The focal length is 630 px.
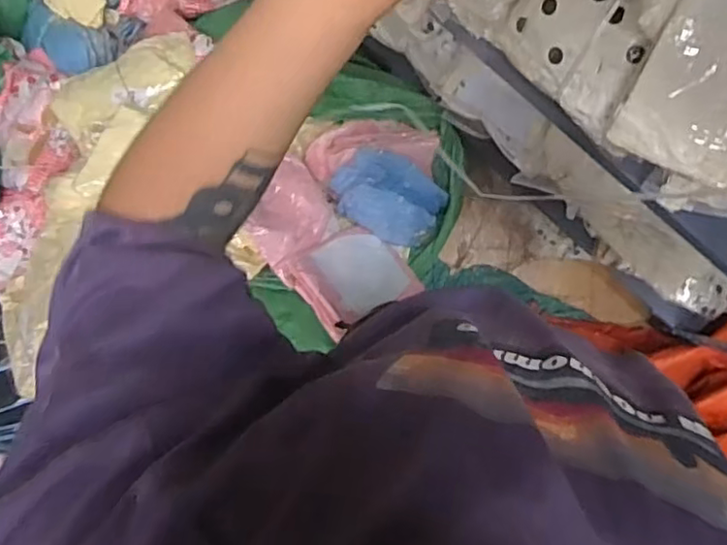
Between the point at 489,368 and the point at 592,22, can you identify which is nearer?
the point at 489,368

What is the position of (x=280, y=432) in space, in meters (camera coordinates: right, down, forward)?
(-0.040, 0.077, 0.303)

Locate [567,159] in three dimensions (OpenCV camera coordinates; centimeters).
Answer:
(35.7, -19.8, 110.0)

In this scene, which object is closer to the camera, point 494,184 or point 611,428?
point 611,428

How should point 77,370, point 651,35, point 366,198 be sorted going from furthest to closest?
1. point 366,198
2. point 651,35
3. point 77,370

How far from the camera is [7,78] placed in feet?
4.89

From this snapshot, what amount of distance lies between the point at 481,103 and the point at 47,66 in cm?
115.6

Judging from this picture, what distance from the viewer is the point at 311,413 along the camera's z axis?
0.32m

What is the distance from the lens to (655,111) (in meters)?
0.66

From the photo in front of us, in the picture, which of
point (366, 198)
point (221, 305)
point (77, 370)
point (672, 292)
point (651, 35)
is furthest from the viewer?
point (366, 198)

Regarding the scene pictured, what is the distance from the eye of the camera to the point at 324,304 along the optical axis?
1404 mm

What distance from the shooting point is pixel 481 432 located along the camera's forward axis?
1.005ft

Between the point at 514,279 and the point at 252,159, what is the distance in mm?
1254

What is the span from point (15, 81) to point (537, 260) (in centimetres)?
134.9

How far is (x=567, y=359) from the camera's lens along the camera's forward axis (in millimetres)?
418

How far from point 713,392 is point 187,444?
4.557 ft

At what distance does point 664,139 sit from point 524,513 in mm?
542

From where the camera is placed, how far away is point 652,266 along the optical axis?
126.9 centimetres

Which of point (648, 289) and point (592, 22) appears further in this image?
point (648, 289)

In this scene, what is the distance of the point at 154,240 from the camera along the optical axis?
1.274 ft

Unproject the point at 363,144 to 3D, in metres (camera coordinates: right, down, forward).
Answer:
(0.001, -0.280, 1.381)

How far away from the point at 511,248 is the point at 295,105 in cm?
125.0

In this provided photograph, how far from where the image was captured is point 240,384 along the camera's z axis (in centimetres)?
34.2
